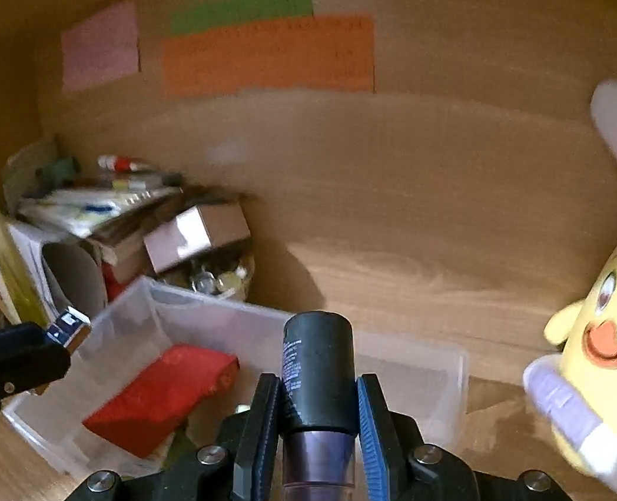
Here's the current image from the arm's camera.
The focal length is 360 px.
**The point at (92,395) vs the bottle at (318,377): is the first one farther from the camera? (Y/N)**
Y.

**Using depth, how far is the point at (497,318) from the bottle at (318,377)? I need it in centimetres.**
25.9 cm.

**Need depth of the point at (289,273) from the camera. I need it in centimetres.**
36.5 cm.

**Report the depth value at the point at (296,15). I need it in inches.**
9.8 in.

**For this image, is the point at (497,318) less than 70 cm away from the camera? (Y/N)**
Y.

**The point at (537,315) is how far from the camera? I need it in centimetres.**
28.2 cm.

